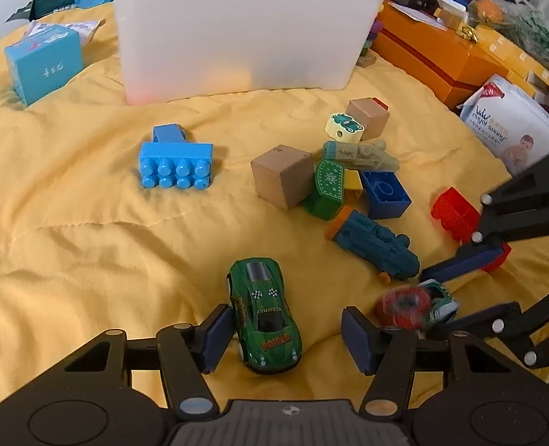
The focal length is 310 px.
### Hey, which is nearer the camera, the green toy car near (265, 314) or the light blue brick near (177, 163)?
the green toy car

### Estimate depth: the white packet near (511, 125). Round it. Spell it out.
twenty-eight centimetres

### How far back from the lens is the red brick near (454, 213)? Round it. Spell it out.
twenty-two centimetres

### Is the dark blue brick near (387, 195) nearer to the point the photo was taken from than the teal toy near (372, 245)? (yes/no)
no

### The wooden cube near (284, 176): less than 10 centimetres from camera? (yes/no)
no

